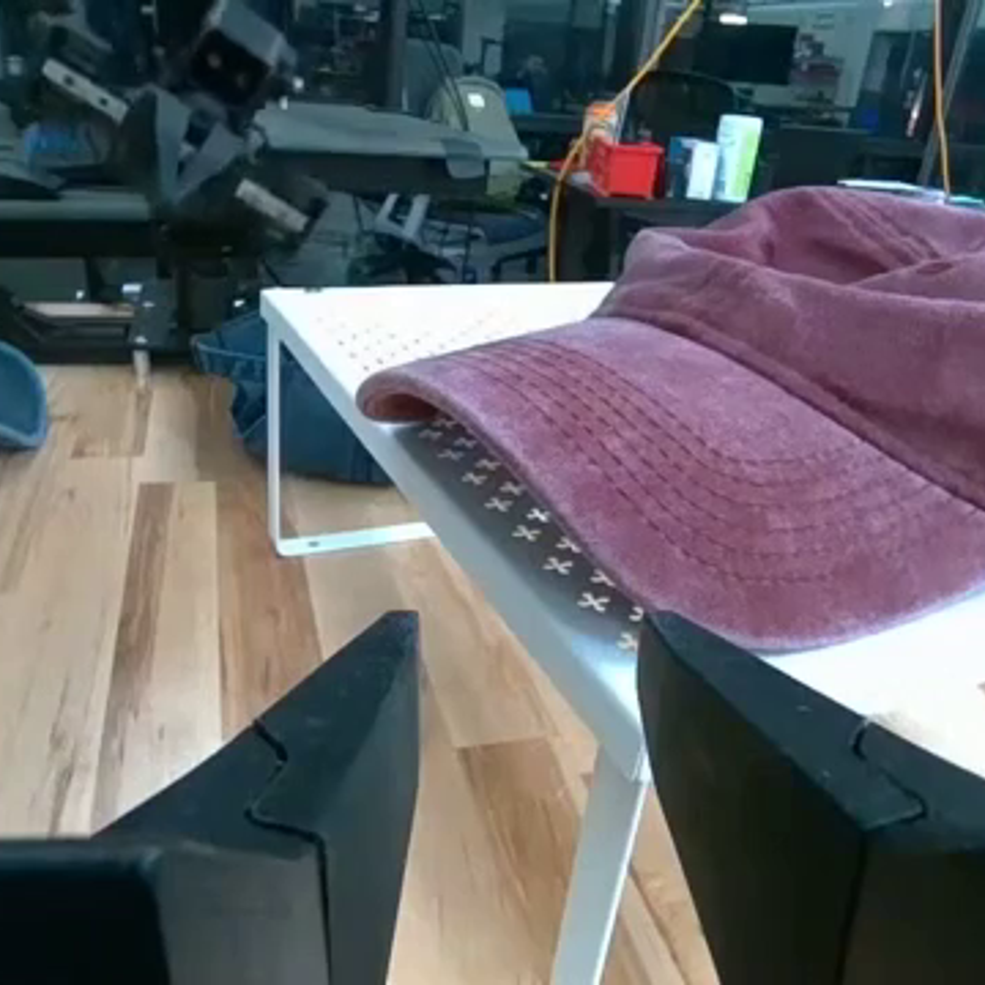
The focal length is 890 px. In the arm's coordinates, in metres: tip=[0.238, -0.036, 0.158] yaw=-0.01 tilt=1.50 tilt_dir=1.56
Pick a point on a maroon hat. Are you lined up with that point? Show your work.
Maroon hat: at (879, 384)
Going straight down, the gripper lands: below the picture
Error right in the picture ~ 0.087 m
Error up in the picture ~ 0.106 m
Picture right, in the arm's axes = (cos(yaw), sin(yaw)) = (cos(-0.01), sin(-0.01)) = (1.000, -0.010)
Picture up, in the arm's axes = (-sin(yaw), cos(yaw)) = (0.010, 1.000)
Move = error right * picture right + error up * picture up = 0.087 * (1.000, -0.010) + 0.106 * (0.010, 1.000) = (0.088, 0.105) m
Target = tip + move = (0.238, -0.036) + (0.088, 0.105) = (0.326, 0.069) m
Distance to move = sqrt(0.088**2 + 0.105**2) = 0.137 m
Lined up (within 0.02 m)? 0.137 >= 0.02, so no
